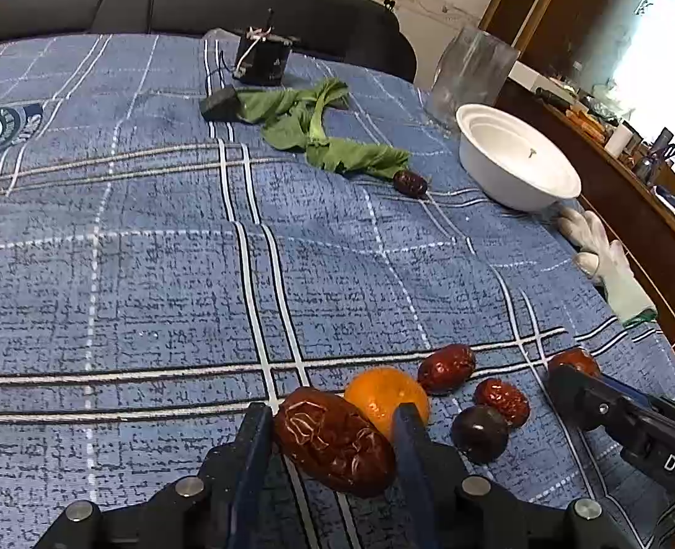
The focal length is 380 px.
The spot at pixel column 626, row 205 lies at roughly 57.7 centimetres from the camera.
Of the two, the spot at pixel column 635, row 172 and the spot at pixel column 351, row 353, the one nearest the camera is the spot at pixel column 351, row 353.
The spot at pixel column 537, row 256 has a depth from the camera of 30.0 centimetres.
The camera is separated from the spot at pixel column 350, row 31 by 106.6 centimetres.
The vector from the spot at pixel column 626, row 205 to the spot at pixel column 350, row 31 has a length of 96.3 centimetres.
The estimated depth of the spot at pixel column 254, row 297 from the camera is 16.7 centimetres.
